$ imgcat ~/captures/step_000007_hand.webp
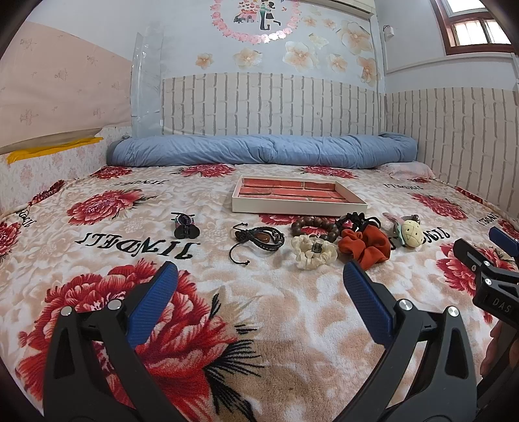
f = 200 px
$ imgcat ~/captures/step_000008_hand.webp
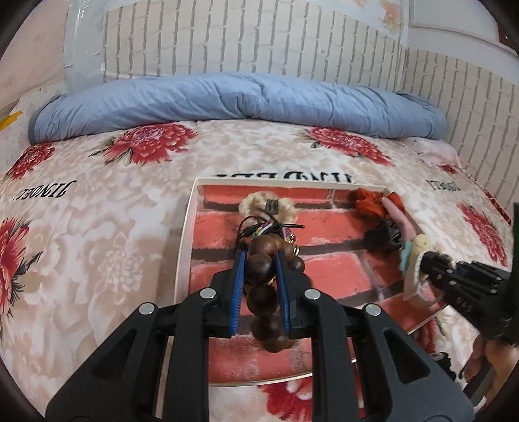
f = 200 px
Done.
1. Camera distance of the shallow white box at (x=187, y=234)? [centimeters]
19.5
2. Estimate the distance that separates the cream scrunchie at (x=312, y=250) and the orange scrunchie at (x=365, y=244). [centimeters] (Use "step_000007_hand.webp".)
8.4
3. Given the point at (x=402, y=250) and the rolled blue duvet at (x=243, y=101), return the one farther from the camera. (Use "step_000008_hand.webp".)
rolled blue duvet at (x=243, y=101)
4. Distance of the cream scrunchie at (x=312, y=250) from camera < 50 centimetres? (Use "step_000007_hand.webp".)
Yes
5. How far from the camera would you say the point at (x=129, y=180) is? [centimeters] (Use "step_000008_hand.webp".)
30.0
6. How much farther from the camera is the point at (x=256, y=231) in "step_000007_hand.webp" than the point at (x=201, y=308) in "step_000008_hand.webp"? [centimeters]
29.9
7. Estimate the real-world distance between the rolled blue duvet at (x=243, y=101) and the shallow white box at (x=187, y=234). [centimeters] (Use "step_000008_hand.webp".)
51.4
